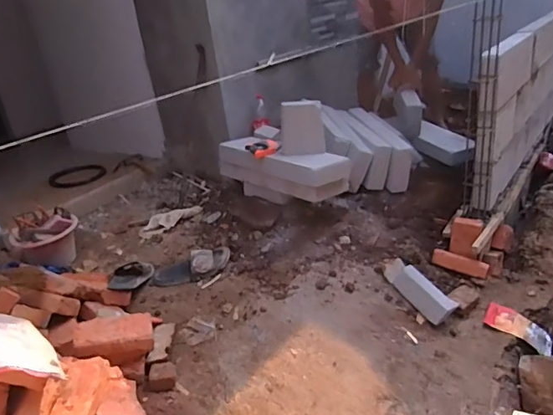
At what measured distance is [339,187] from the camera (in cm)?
172.1

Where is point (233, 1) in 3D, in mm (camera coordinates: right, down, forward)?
(-179, -864, 1969)

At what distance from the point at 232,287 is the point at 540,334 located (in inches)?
38.05

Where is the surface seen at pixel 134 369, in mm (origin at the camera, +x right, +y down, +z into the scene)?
(-364, 415, 1205)

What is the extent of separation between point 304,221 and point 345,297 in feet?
1.326

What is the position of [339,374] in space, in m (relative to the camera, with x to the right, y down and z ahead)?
(0.166, 0.440, 1.238)

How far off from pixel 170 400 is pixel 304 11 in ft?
6.318

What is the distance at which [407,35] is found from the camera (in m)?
2.219

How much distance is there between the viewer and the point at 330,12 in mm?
2458

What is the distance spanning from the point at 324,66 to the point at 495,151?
0.933m

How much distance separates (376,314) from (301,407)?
396mm

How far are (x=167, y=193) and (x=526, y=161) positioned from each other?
5.467 ft

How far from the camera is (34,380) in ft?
2.846

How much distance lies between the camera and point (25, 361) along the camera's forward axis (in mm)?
853

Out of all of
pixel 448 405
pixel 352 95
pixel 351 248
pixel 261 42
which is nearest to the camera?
pixel 448 405

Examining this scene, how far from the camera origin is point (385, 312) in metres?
1.434

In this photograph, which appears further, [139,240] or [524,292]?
[139,240]

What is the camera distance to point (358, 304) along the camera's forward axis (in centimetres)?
145.3

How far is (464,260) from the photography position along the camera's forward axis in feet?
5.324

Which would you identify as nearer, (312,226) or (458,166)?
(312,226)

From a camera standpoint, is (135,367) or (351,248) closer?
(135,367)

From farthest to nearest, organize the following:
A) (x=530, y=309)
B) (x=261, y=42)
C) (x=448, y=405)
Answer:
(x=261, y=42)
(x=530, y=309)
(x=448, y=405)

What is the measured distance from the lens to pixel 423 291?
4.745 feet
